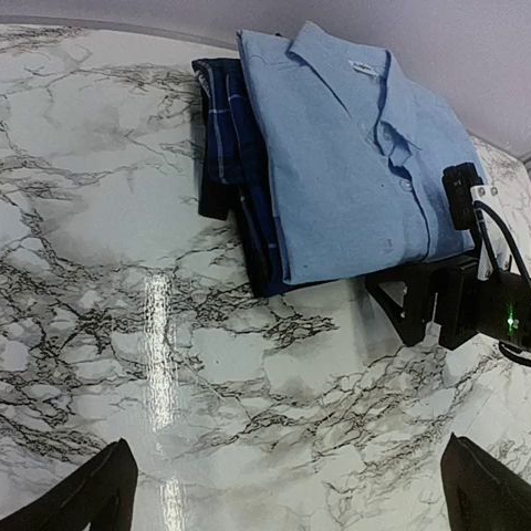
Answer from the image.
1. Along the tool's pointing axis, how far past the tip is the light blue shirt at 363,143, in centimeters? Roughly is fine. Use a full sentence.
Counting only the direction the gripper points, the light blue shirt at 363,143 is ahead of the jaw tips by 24 centimeters.
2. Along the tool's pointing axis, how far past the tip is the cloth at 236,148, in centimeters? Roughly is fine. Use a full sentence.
Counting only the direction the gripper points, the cloth at 236,148 is ahead of the jaw tips by 24 centimeters.
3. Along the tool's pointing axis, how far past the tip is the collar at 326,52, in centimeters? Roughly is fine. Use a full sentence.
Counting only the direction the gripper points, the collar at 326,52 is ahead of the jaw tips by 29 centimeters.
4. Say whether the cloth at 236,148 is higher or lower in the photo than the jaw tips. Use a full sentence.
The cloth at 236,148 is higher in the photo.
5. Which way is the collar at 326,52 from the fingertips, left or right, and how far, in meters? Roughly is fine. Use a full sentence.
The lateral move that lines the hand up with the collar at 326,52 is 0.04 meters to the right.
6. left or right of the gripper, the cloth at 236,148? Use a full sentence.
Aligning the TCP with the cloth at 236,148 requires a shift to the left.
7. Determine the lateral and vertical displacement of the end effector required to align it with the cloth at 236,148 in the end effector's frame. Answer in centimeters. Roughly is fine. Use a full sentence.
To center the cloth at 236,148 on the tool axis, the gripper moves 4 centimeters to the left and 6 centimeters up.
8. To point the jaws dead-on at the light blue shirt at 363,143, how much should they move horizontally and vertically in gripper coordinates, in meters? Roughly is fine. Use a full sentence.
The alignment correction needed for the light blue shirt at 363,143 in gripper coordinates is 0.06 meters to the right and 0.06 meters up.
